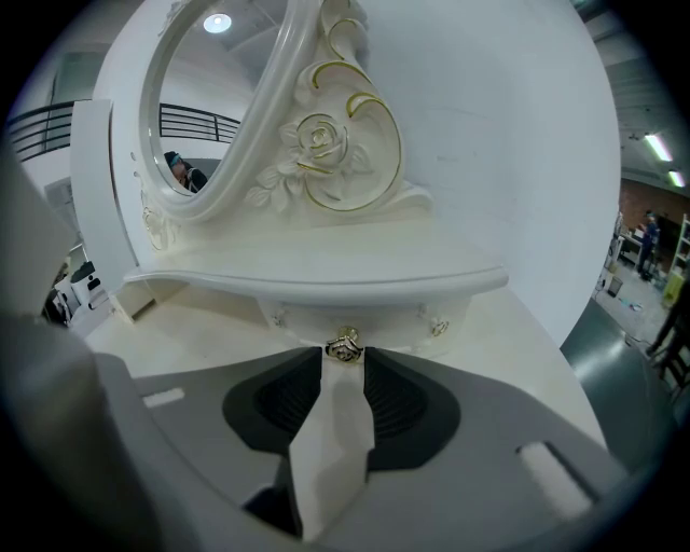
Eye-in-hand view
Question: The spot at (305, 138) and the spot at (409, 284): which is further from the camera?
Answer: spot at (305, 138)

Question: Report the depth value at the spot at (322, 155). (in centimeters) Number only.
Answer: 14.8

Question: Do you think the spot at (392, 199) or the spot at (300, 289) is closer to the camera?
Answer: spot at (300, 289)

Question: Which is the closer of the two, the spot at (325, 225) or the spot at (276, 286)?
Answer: spot at (276, 286)

